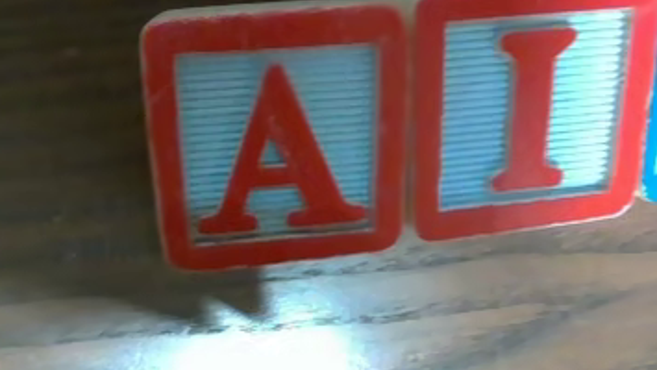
**The point at [463, 148]: less than 3.4 cm from camera? Format: JSON**
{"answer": false}

**Does the point at [602, 191] or the point at [620, 282] sit farther from the camera? Format: JSON**
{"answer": "point at [620, 282]"}

**Quick sanity check: the point at [26, 128] more than 5 cm out from the camera? Format: JSON**
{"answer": true}

